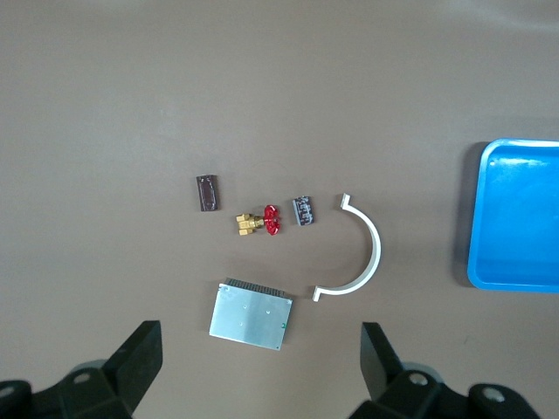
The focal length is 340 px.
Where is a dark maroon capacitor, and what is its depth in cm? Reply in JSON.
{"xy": [206, 182], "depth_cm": 57.8}
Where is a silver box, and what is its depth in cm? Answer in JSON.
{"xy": [251, 312], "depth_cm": 59.0}
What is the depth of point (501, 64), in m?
0.578
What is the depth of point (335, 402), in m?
0.650
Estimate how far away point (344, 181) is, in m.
0.601
